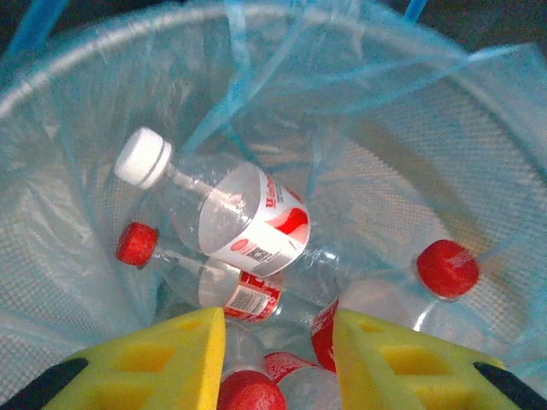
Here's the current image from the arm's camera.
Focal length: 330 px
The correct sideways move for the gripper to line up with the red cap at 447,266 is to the right.
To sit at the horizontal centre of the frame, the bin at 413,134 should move left.
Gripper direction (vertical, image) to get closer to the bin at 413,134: up.
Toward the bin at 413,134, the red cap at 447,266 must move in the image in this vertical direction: up.
